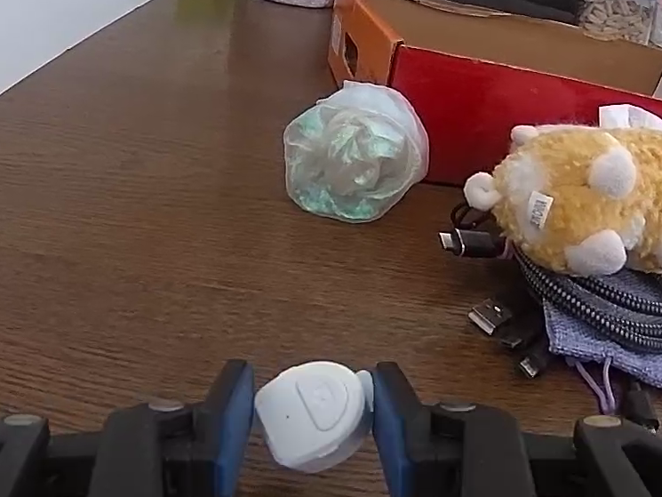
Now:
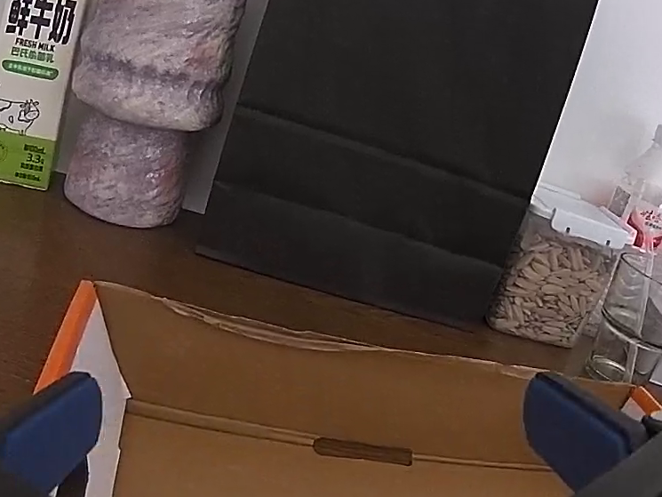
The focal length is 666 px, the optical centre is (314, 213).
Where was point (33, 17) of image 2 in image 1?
out of view
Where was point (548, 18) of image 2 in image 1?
out of view
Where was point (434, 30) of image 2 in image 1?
out of view
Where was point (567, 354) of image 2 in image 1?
hidden
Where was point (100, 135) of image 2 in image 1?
out of view
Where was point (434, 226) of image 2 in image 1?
out of view
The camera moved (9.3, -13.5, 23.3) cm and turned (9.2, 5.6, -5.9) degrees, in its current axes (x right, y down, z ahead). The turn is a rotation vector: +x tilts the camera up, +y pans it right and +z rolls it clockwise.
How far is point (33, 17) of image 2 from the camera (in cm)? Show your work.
Same point in image 1: out of view, so can't triangulate
Depth by eye ≈ 51.4 cm
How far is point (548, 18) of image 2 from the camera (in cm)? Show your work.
Same point in image 1: out of view, so can't triangulate
Depth by eye ≈ 49.2 cm
